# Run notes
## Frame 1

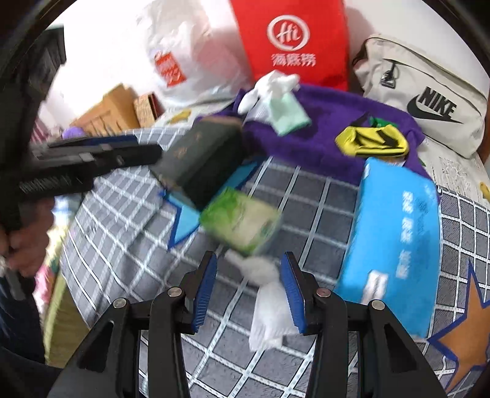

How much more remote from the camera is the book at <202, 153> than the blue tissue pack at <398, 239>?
Close to 10.1 cm.
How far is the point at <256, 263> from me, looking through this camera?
That's 17.5 cm.
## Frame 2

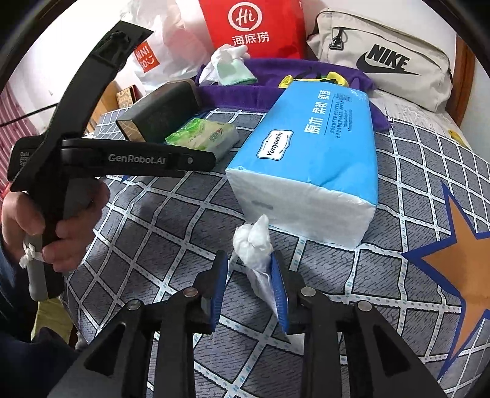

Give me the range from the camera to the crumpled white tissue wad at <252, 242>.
The crumpled white tissue wad at <252, 242> sits about 10.9 cm away.
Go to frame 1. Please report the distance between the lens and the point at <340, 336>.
About 4.9 cm from the camera.
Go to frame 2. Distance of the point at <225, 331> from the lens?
Roughly 10.4 cm.
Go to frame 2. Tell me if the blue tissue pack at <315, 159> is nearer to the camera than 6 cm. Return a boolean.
false
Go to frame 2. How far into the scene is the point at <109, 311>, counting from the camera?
11.9 cm or so.
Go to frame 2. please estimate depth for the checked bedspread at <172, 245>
14.8 cm, roughly.
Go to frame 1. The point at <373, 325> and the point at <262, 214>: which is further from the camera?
The point at <262, 214>, by depth.
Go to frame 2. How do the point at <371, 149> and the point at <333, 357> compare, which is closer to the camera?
The point at <333, 357> is closer.
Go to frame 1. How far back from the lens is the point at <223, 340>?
About 14.7 cm.
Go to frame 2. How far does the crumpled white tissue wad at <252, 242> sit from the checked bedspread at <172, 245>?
That's roughly 7.8 cm.
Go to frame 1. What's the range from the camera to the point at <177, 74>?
Roughly 34.0 cm from the viewpoint.
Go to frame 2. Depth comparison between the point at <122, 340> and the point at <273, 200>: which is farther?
The point at <273, 200> is deeper.
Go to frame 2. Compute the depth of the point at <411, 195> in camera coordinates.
About 13.1 cm.
